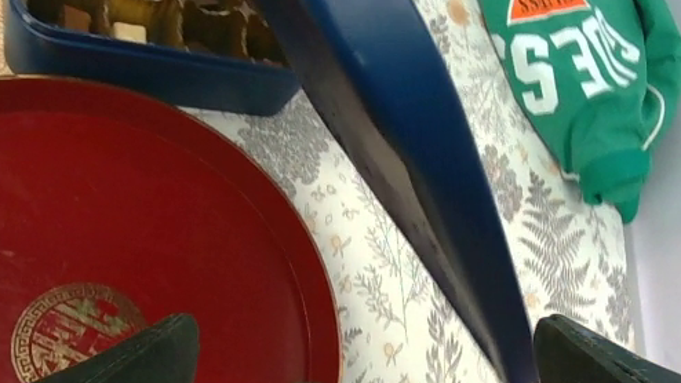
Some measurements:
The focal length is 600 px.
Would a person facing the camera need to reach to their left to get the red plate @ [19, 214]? no
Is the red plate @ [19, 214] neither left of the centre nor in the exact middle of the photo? no
